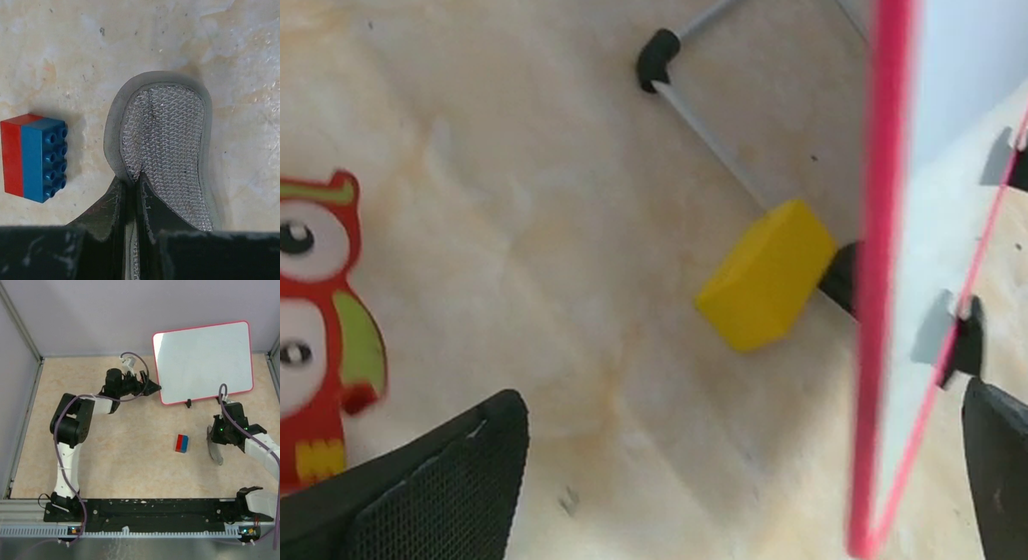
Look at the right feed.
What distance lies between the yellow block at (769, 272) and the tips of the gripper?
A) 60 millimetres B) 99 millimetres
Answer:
B
